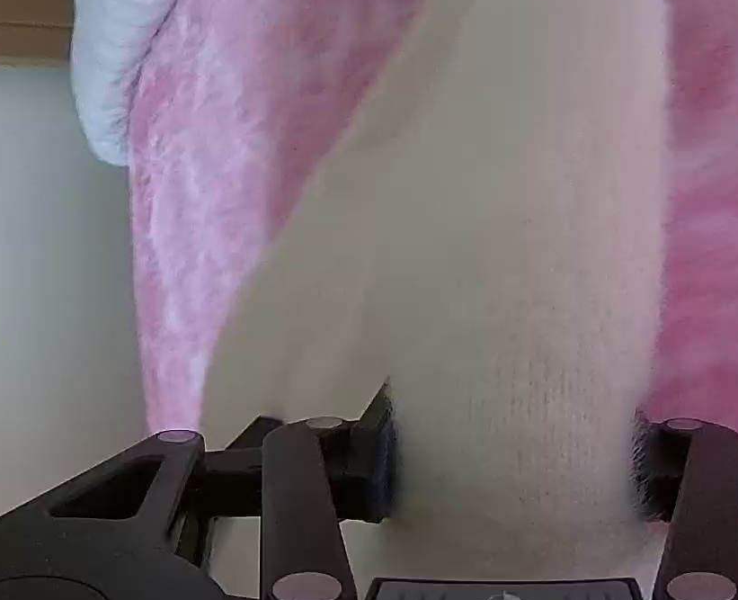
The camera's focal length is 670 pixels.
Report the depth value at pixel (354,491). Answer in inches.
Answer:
Roughly 3.9 in from the viewpoint.
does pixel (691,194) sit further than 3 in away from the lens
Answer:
Yes
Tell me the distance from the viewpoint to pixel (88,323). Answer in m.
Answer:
1.665 m.
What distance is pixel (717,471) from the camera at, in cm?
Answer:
Approximately 7.8 cm.
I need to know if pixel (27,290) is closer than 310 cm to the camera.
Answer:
Yes
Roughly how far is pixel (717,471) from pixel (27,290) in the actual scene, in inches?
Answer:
Roughly 71.5 in.
